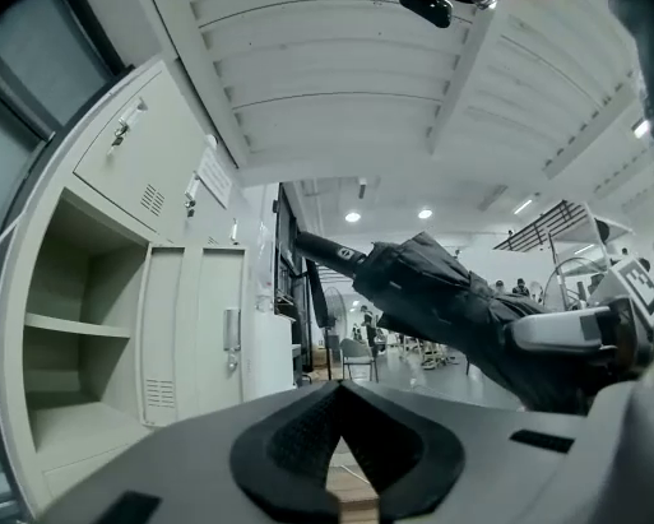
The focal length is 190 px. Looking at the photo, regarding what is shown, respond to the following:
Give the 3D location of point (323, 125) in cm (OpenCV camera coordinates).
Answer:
(-4.4, -127.5, 161.5)

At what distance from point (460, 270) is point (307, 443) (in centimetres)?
16.6

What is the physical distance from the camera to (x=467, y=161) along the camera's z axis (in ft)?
5.549

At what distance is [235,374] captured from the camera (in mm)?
347

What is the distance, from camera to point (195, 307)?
0.367m

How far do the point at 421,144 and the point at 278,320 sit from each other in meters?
2.140

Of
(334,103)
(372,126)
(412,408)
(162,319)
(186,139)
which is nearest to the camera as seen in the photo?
(412,408)

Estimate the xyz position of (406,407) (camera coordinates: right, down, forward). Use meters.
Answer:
(0.033, 0.060, 0.063)

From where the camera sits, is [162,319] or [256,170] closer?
[162,319]

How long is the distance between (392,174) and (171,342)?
84.17 inches

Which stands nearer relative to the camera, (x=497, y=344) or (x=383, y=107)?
(x=497, y=344)

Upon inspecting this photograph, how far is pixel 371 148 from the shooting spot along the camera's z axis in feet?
5.780

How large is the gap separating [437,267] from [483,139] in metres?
2.340

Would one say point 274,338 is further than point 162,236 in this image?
Yes

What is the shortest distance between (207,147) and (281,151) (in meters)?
1.409

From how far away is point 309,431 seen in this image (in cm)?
6.5

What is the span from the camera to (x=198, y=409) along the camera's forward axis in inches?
11.29

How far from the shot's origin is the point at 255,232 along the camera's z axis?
3.464 feet

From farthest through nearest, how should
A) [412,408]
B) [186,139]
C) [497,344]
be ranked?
[186,139] > [497,344] > [412,408]

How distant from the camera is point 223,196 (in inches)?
28.89

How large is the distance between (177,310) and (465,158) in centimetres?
253.8

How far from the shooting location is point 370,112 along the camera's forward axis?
1489 mm

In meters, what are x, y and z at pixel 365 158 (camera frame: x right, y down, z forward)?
(0.366, -1.022, 1.770)
